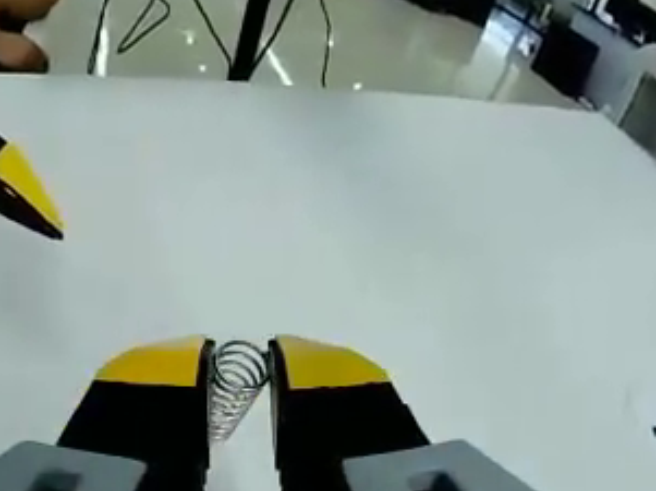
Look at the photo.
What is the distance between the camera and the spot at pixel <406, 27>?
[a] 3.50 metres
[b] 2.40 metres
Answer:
a
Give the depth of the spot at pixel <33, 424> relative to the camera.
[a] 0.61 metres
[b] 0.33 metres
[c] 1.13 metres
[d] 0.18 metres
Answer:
d
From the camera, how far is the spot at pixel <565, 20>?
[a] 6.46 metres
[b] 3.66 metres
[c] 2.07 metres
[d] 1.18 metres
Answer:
b
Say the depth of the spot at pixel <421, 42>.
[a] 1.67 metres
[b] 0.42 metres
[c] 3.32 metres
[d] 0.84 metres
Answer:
c
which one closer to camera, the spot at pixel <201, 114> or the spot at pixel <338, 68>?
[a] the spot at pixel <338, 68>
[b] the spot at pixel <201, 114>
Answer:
b
